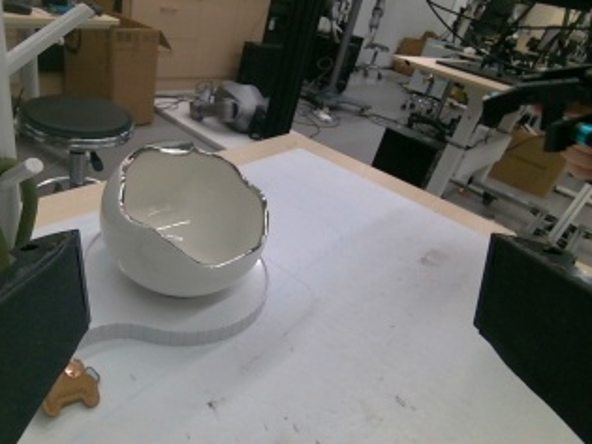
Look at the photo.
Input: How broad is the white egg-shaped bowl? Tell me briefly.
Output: Around 5 in, I'd say.
